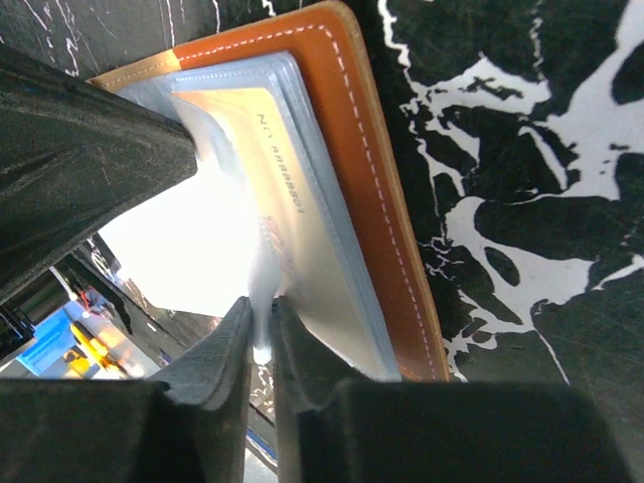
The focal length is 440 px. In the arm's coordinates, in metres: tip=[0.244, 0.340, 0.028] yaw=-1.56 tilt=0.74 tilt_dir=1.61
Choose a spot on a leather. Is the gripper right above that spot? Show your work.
Leather: at (314, 32)
Where the gripper would land: (283, 279)
Gap right in the picture: about 0.009 m
Gap up in the picture: about 0.093 m
Picture right, in the arm's axes = (cos(yaw), sin(yaw)) = (cos(-1.56), sin(-1.56)) = (0.011, -1.000)
Picture up, in the arm's axes = (-sin(yaw), cos(yaw)) = (1.000, 0.011)
Move = gap right * picture right + gap up * picture up = 0.009 * (0.011, -1.000) + 0.093 * (1.000, 0.011) = (0.093, -0.008) m
New position = tip + move = (0.244, 0.340) + (0.093, -0.008) = (0.337, 0.332) m
Length of the move = sqrt(0.093^2 + (-0.008)^2) = 0.093 m
Lined up (within 0.02 m)? 0.093 >= 0.02, so no
